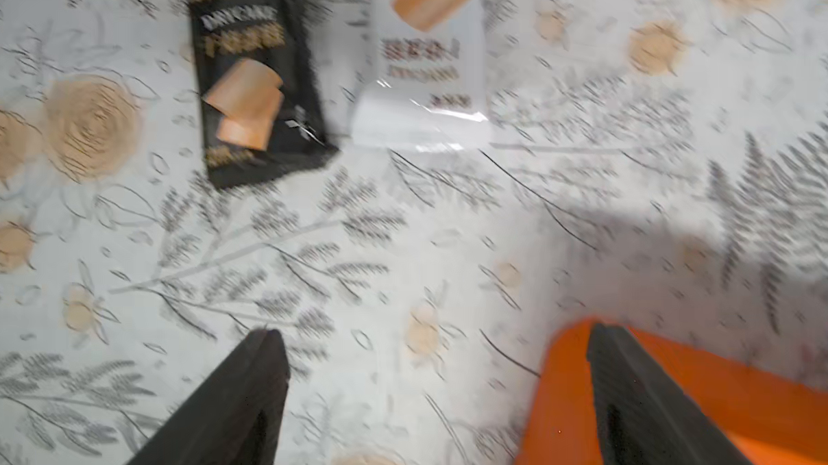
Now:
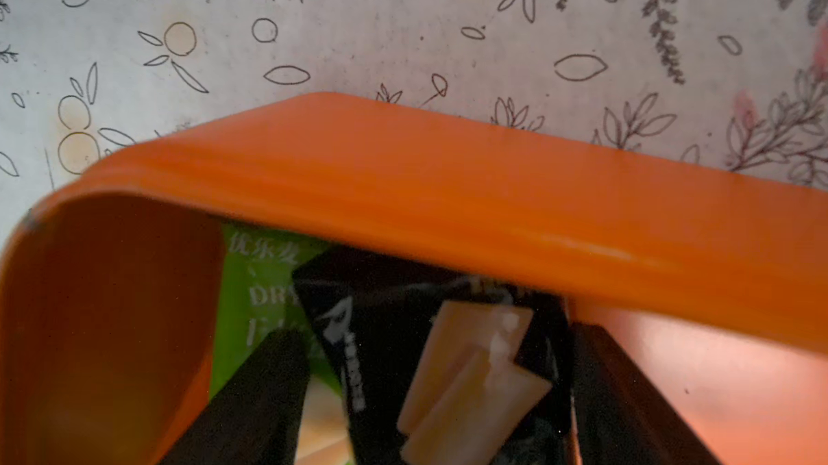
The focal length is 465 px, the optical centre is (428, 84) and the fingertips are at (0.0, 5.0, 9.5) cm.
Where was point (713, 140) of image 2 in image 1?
[791, 365]
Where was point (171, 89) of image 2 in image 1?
[495, 304]
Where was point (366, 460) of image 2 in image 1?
out of view
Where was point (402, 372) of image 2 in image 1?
out of view
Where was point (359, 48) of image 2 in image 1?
[615, 295]
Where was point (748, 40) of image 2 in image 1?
[808, 316]
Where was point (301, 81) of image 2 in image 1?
[578, 308]
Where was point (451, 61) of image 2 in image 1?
[665, 308]
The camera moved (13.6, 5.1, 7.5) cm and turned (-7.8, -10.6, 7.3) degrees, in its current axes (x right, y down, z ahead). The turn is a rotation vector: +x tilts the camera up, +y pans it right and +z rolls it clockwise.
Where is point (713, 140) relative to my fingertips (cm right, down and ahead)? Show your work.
Same point in image 1: (791, 365)
Lens distortion: small
Corrected for the turn = (791, 365) rotated by (7.8, 10.6, -7.3) degrees = (955, 270)
Parallax in x = 955 - 713 = 242 px
Pixels from centre = 955 - 428 = 527 px
Depth = (focal length · move right - pixels from centre · move ahead) / parallax = (465 · 13.6 - 527 · 7.5) / 242 = (6324 - 3952.5) / 242 = 2371.5 / 242 = 9.8 cm
Right of the camera = (x - centre x) · depth / focal length = (713 - 428) · 9.8 / 465 = 6.0 cm
Down from the camera = (y - centre y) · depth / focal length = (140 - 84) · 9.8 / 465 = 1.2 cm
From the fingertips = (right, down, depth) - fingertips = (6.0, 1.2, 9.8) - (0.0, 5.0, 9.5) = (6.0, -3.8, 0.3) cm
If I closed now, would that point be between the fingertips? no
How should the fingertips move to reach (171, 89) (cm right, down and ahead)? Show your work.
Same point in image 1: (495, 304)
Lens distortion: small
Corrected for the turn = (495, 304) rotated by (7.8, 10.6, -7.3) degrees = (604, 224)
Parallax in x = 604 - 171 = 433 px
Pixels from centre = 604 - 428 = 176 px
Depth = (focal length · move right - pixels from centre · move ahead) / parallax = (465 · 13.6 - 176 · 7.5) / 433 = (6324 - 1320) / 433 = 5004 / 433 = 11.6 cm
Right of the camera = (x - centre x) · depth / focal length = (171 - 428) · 11.6 / 465 = -6.4 cm
Down from the camera = (y - centre y) · depth / focal length = (89 - 84) · 11.6 / 465 = 0.1 cm
From the fingertips = (right, down, depth) - fingertips = (-6.4, 0.1, 11.6) - (0.0, 5.0, 9.5) = (-6.4, -4.9, 2.1) cm
If I closed now, would that point be between the fingertips? no
